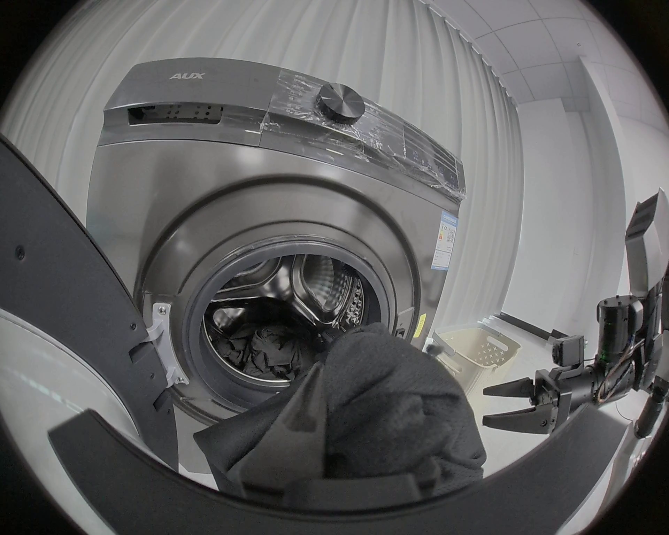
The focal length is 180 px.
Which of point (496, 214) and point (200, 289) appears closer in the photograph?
point (200, 289)

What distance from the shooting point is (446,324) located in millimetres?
1157

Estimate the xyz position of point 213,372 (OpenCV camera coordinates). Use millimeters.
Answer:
(-183, 160, 219)

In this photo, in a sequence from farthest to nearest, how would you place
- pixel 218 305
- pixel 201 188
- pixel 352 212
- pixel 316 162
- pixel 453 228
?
pixel 218 305
pixel 453 228
pixel 352 212
pixel 316 162
pixel 201 188

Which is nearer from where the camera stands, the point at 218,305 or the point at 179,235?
the point at 179,235

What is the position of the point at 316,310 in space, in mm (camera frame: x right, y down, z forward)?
(-55, 139, 573)

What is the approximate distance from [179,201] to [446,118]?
1.248m

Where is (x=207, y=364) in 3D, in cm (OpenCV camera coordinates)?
(-18.2, 14.1, 20.7)

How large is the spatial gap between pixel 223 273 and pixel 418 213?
0.942ft

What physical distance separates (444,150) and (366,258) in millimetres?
264

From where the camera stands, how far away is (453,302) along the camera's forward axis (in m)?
1.114

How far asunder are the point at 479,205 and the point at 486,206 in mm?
120

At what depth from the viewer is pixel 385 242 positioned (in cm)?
26.1

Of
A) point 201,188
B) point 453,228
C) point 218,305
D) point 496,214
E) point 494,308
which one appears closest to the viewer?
point 201,188

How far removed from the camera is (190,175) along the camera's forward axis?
0.141 meters

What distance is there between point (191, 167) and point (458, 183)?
1.362 ft

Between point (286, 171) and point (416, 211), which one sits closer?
point (286, 171)

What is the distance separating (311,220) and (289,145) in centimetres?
8.9

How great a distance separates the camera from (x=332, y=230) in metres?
0.226

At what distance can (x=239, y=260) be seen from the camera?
18.6 centimetres

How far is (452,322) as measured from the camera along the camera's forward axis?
3.900 feet

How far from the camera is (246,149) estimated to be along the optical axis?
15.6cm

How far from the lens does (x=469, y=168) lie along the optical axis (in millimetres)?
889
